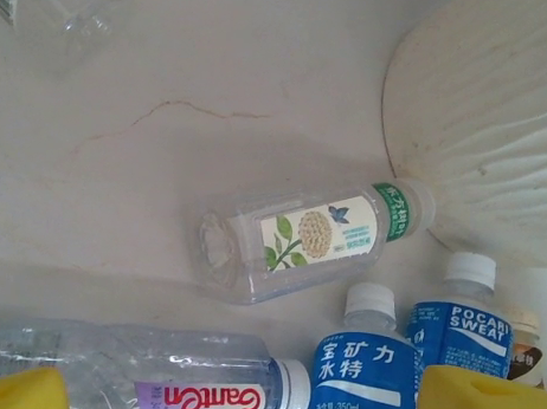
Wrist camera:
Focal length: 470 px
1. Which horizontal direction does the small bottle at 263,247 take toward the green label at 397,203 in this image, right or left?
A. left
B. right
B
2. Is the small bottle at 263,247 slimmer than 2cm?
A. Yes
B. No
B
